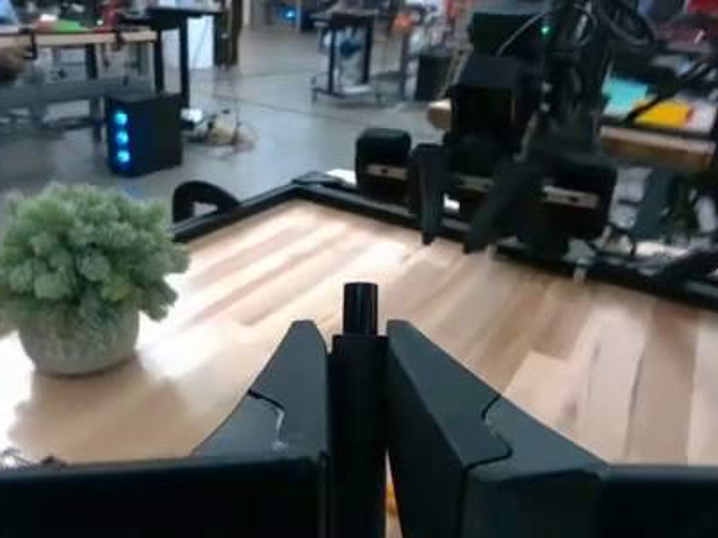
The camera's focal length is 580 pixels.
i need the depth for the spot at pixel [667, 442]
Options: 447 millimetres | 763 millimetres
447 millimetres
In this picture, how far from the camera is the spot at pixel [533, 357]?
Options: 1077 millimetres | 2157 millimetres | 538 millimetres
538 millimetres
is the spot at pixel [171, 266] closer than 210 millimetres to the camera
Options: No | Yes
No
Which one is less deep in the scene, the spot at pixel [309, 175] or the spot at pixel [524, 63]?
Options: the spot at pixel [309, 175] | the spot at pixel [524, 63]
the spot at pixel [524, 63]
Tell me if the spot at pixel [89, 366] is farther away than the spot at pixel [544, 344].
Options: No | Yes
No
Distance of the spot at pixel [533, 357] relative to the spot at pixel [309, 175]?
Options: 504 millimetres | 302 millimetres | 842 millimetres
504 millimetres
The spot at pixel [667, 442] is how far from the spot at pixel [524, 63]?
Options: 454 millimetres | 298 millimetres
298 millimetres
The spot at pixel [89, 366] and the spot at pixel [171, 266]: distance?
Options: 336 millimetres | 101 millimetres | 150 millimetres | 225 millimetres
101 millimetres
